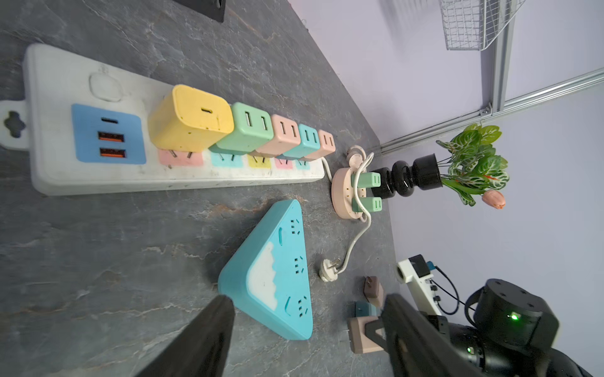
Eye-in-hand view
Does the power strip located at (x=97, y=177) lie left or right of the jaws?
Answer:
Left
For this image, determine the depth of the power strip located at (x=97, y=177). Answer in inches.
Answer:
4.9 inches
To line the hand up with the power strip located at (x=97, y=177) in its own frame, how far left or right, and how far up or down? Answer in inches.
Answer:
4.8 inches left, 1.4 inches up
